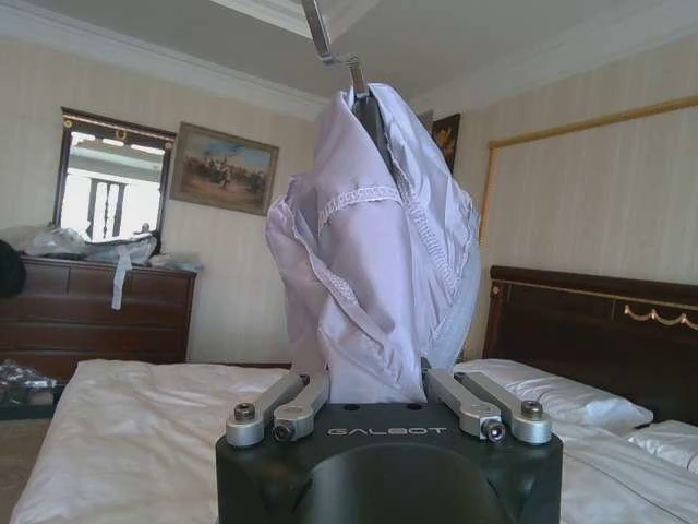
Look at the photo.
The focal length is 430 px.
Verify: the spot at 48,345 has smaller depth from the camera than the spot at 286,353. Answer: yes
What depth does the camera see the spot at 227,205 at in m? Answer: roughly 3.61 m
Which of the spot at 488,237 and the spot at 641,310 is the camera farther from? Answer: the spot at 488,237
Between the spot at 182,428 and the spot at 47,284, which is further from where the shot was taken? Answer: the spot at 47,284
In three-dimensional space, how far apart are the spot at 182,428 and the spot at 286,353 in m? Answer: roughly 2.84 m
